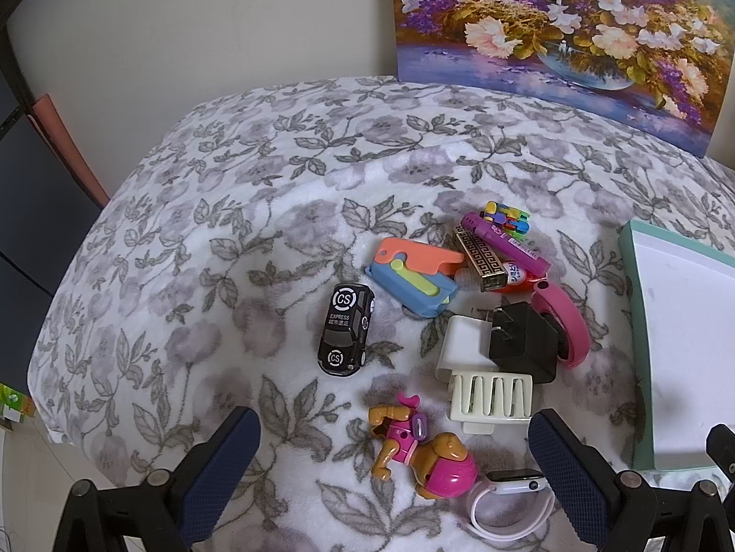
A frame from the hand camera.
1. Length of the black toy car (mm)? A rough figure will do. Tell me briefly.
Around 68 mm long.
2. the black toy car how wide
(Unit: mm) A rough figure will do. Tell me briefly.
Around 31 mm across.
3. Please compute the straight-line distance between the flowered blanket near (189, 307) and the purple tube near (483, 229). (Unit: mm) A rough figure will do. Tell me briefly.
roughly 280 mm
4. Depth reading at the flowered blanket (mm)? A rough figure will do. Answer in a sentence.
I'd estimate 274 mm.
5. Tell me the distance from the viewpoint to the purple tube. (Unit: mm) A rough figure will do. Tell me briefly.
239 mm.
